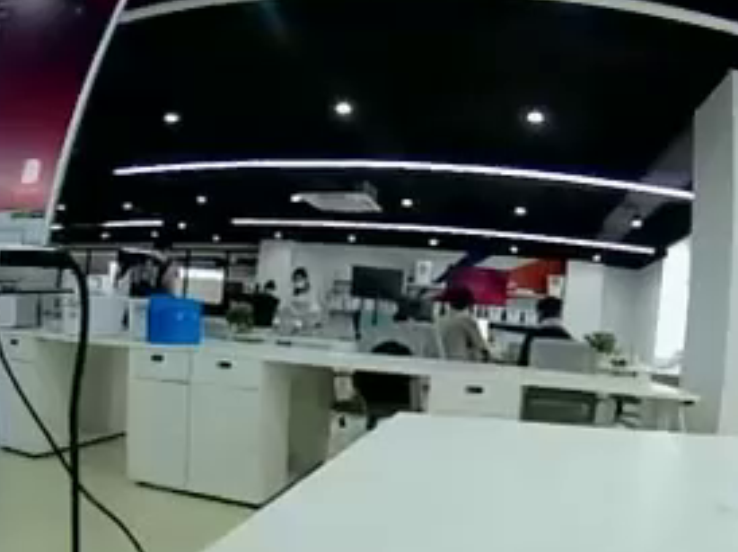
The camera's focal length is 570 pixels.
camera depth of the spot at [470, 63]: 3.49 meters
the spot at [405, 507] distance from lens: 0.48 meters
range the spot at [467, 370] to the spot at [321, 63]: 2.43 meters
